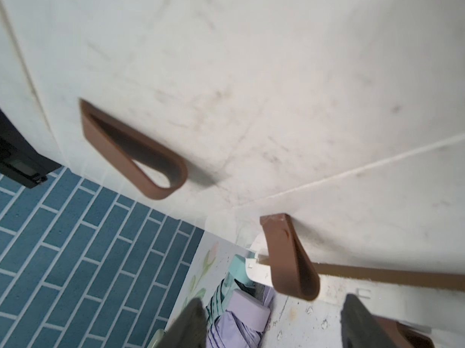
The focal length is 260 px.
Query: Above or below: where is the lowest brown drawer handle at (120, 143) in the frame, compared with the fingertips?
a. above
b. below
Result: a. above
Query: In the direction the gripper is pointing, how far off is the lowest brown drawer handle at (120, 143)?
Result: 0.8 centimetres
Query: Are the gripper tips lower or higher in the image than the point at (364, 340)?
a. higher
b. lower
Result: a. higher
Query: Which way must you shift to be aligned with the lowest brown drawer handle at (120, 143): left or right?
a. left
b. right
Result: a. left
